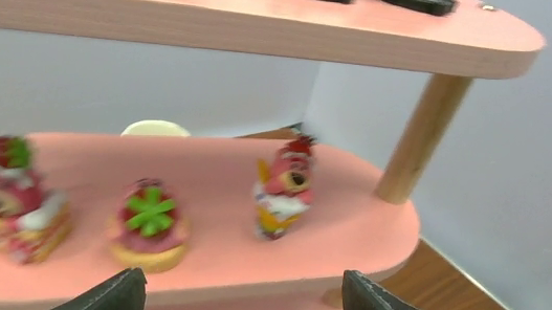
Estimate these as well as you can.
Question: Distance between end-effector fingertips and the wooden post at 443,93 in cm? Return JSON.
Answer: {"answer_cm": 24}

